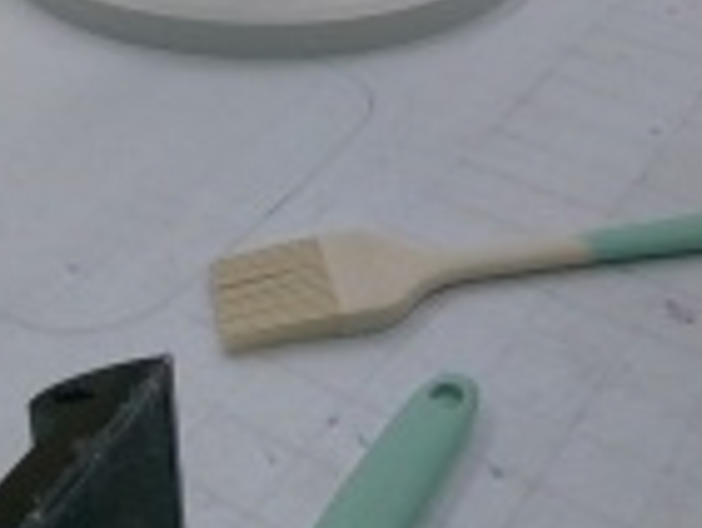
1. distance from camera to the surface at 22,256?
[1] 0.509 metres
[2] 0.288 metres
2
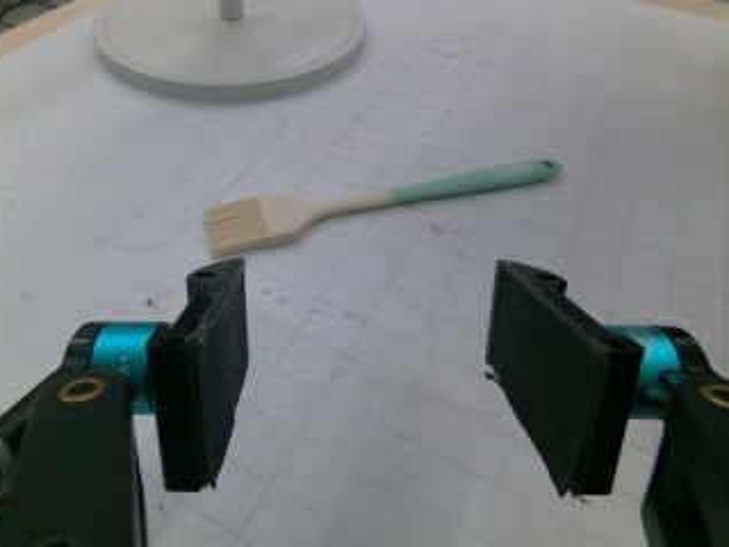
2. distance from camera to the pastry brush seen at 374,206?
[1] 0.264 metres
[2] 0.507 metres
1
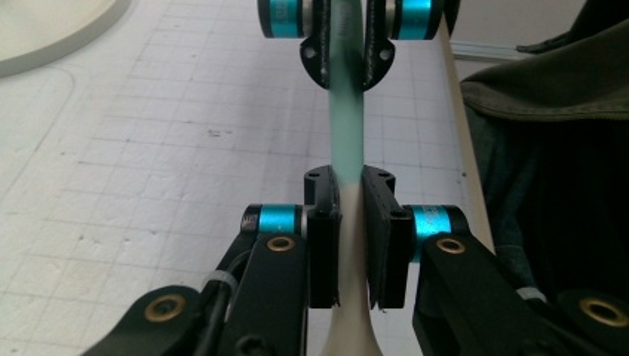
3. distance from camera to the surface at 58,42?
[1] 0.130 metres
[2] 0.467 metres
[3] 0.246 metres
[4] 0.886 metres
3
